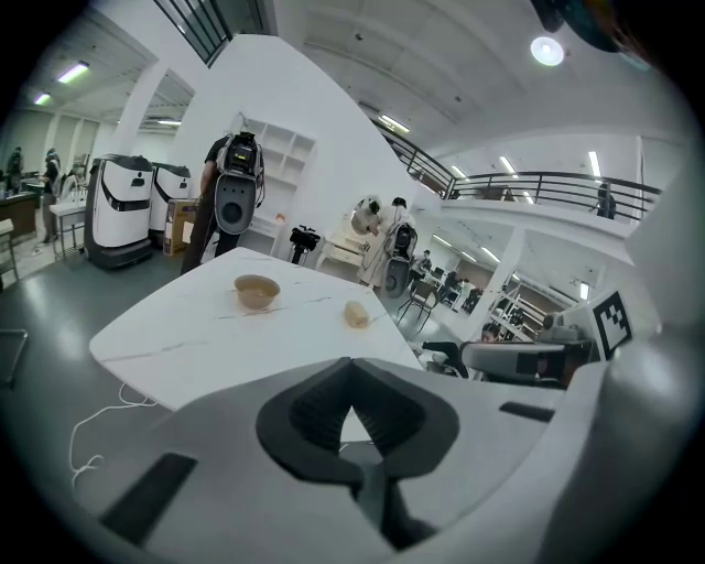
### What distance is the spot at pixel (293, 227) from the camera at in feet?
Approximately 7.3 ft

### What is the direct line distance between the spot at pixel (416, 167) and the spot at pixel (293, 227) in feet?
Approximately 13.7 ft

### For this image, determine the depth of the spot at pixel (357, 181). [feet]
Approximately 7.3 ft

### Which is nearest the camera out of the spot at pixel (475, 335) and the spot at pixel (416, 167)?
The spot at pixel (475, 335)

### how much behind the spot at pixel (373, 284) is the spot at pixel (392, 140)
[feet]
Approximately 5.7 ft

